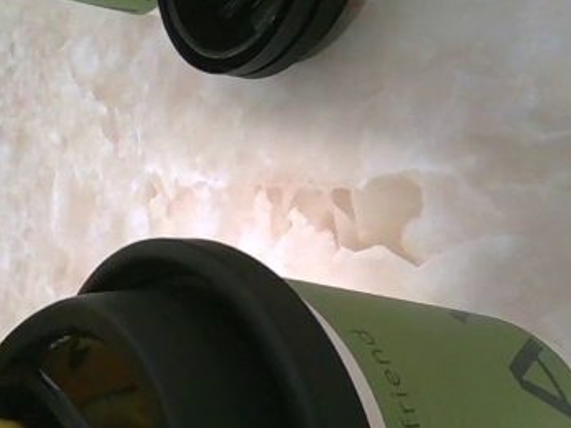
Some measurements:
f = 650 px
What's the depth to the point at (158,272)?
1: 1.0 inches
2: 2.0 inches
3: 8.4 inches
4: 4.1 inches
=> 4
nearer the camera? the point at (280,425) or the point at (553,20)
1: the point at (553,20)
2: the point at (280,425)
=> 2
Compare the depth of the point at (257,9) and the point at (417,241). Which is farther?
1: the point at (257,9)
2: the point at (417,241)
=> 1
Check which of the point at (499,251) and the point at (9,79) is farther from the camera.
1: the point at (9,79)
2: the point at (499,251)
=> 1
